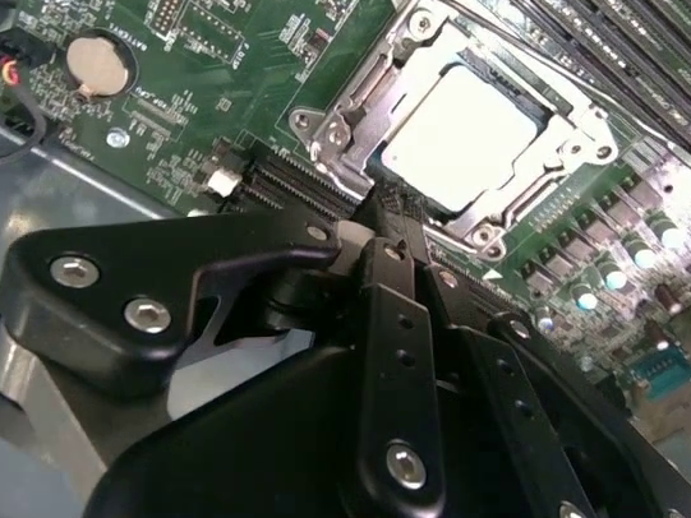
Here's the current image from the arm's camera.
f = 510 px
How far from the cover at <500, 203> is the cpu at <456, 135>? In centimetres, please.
3.4
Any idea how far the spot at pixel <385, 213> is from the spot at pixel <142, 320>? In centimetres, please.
8.6
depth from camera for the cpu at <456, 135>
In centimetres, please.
17.1
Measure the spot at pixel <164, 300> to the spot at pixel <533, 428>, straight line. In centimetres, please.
6.0
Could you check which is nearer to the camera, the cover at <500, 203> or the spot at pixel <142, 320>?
spot at pixel <142, 320>
